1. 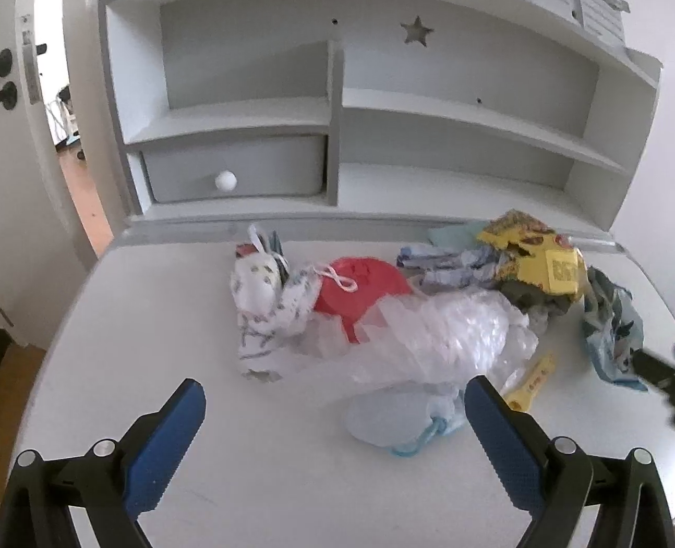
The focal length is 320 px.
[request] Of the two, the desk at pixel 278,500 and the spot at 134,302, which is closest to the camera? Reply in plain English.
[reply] Of the desk at pixel 278,500 and the spot at 134,302, the camera is closer to the desk at pixel 278,500.
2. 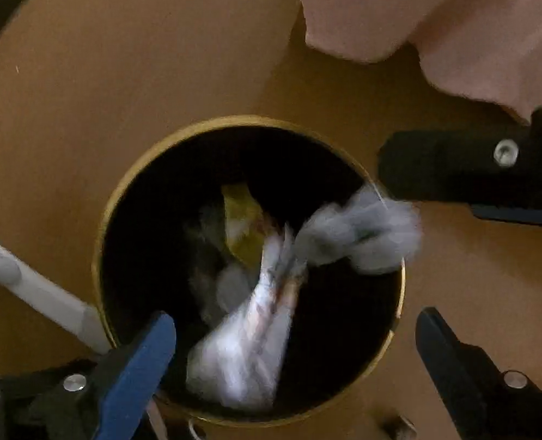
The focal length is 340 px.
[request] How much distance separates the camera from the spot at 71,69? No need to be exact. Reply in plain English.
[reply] The camera depth at the spot at 71,69 is 23 centimetres.
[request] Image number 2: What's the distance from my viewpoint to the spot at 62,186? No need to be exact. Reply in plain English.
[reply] From the lens, the spot at 62,186 is about 22 centimetres away.
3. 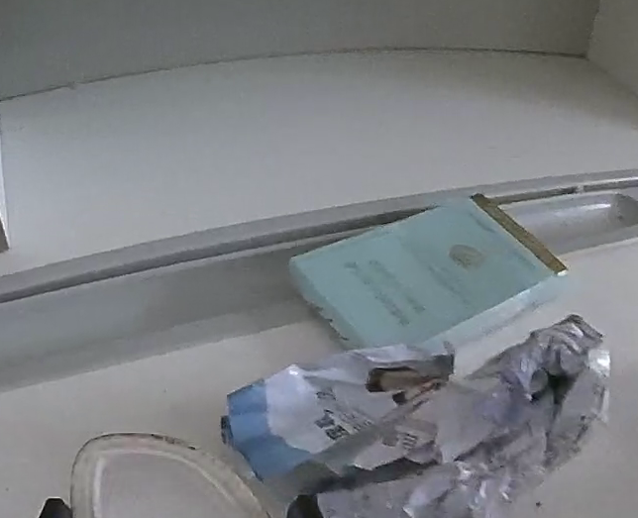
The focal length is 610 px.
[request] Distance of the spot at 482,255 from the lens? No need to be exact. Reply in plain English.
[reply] The spot at 482,255 lies at roughly 25 centimetres from the camera.
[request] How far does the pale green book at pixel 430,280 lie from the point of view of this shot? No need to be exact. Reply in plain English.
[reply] In camera coordinates, the pale green book at pixel 430,280 has a depth of 23 centimetres.
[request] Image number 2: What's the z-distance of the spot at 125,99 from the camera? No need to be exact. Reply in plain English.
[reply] The distance from the camera to the spot at 125,99 is 24 centimetres.
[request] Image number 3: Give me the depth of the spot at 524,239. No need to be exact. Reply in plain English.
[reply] The camera sees the spot at 524,239 at a depth of 26 centimetres.
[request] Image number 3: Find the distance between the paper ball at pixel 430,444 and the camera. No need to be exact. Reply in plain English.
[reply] In camera coordinates, the paper ball at pixel 430,444 has a depth of 16 centimetres.
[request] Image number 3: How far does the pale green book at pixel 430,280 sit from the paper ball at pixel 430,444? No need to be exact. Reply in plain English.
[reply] Straight-line distance, the paper ball at pixel 430,444 to the pale green book at pixel 430,280: 8 centimetres.
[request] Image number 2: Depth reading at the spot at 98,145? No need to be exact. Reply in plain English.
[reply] The spot at 98,145 has a depth from the camera of 23 centimetres.
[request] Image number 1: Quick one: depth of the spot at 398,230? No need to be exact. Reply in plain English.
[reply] The spot at 398,230 has a depth from the camera of 35 centimetres.
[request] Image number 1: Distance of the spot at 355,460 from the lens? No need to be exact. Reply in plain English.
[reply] The distance from the camera to the spot at 355,460 is 17 centimetres.
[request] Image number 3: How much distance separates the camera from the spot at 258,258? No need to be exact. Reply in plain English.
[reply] The distance from the camera to the spot at 258,258 comes out to 24 centimetres.
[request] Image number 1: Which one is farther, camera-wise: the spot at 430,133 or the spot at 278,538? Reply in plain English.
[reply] Between the spot at 278,538 and the spot at 430,133, the one that lies farther from the camera is the spot at 430,133.
